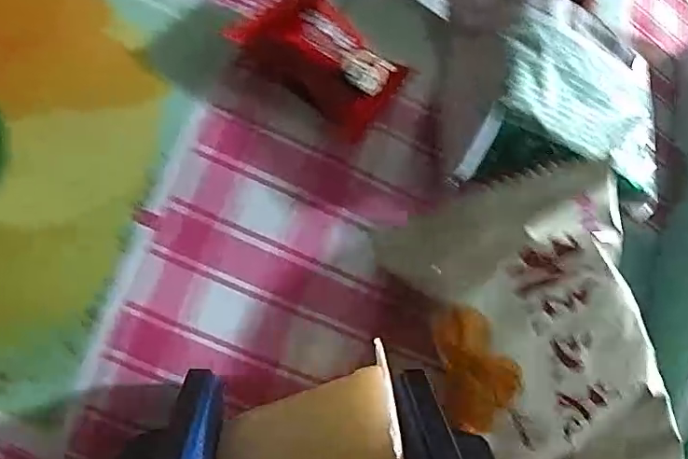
For a loop over y counting up from 0 in top-left-origin pixel coordinates, which is reached first, the red packet at (300, 38) or the steamed-cake packet at (538, 329)? the red packet
To drag a cursor across this photo from the steamed-cake packet at (538, 329) to the red packet at (300, 38), which way would you move the mouse, left or right? left
Measuring each object's horizontal distance from the right edge of the image, which is farther, the red packet at (300, 38) or the steamed-cake packet at (538, 329)? the red packet
